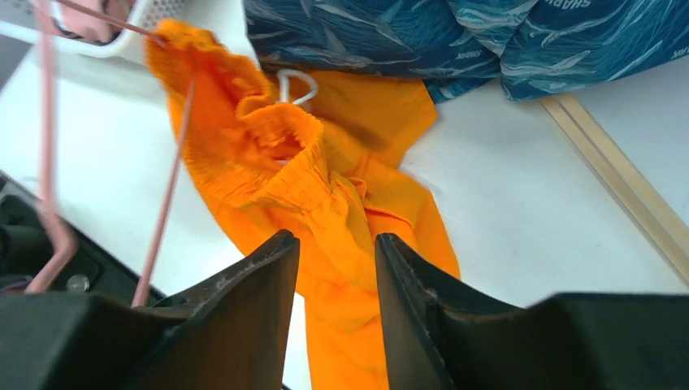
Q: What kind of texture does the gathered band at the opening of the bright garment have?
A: Ribbed
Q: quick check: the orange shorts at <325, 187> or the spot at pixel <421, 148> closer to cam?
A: orange shorts at <325, 187>
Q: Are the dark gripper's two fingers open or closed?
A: Open
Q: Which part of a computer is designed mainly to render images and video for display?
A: The graphics processor (GPU)
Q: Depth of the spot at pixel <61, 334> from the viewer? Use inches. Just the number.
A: 1.2
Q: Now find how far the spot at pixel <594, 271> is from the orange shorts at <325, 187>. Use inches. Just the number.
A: 12.6
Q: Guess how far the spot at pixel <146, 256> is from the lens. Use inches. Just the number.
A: 18.6
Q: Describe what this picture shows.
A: A dark two-fingered gripper is over a crumpled orange garment on a white surface, with patterned blue fabric behind it, part of a white basket in the corner and blurry pink rods in the foreground.
